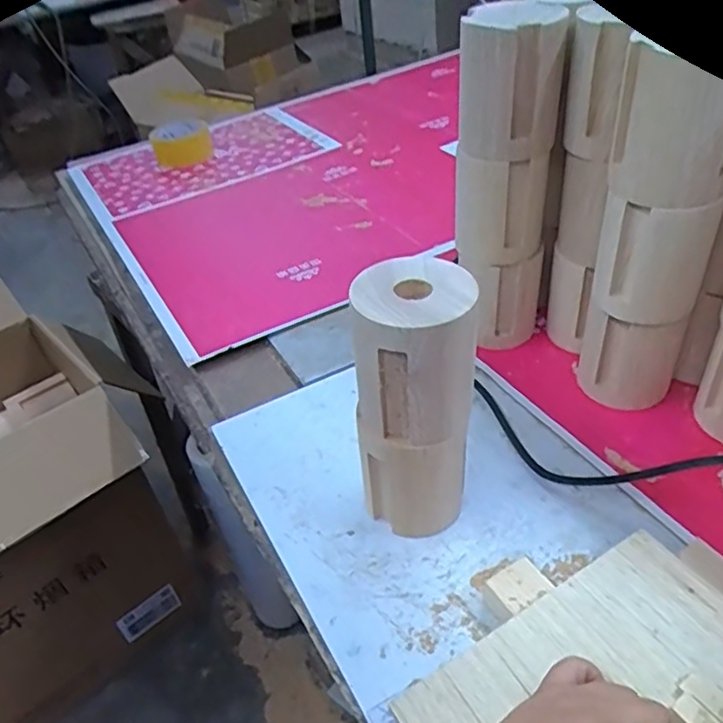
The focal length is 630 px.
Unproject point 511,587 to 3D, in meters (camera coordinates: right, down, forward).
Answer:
(0.100, 0.150, 0.416)

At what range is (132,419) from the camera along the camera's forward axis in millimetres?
1257

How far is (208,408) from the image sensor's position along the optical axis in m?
0.64

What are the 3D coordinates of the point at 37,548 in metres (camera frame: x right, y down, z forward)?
(-0.464, 0.268, 0.897)

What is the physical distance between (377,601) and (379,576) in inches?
0.76

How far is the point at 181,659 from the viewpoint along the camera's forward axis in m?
1.14

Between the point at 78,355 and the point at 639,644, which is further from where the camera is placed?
the point at 78,355

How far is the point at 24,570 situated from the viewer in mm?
894

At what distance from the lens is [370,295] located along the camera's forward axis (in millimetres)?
393

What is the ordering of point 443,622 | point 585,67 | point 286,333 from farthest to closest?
point 286,333 > point 585,67 > point 443,622

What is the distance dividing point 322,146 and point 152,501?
0.67m

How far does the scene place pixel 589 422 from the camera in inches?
22.06

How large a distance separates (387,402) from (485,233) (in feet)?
0.77

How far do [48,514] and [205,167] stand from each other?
2.217 feet

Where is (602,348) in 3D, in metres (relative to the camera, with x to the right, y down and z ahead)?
(0.207, -0.011, 0.544)

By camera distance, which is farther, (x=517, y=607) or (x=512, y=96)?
(x=512, y=96)

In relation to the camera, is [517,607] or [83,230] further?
[83,230]

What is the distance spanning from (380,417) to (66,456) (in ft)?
1.77

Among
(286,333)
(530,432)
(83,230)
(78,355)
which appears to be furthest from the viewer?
(83,230)

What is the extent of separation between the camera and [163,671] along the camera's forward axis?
3.660 feet

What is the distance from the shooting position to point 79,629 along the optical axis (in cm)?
101.0

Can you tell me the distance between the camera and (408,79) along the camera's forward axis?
1306mm

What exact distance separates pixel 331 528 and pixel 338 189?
2.110ft
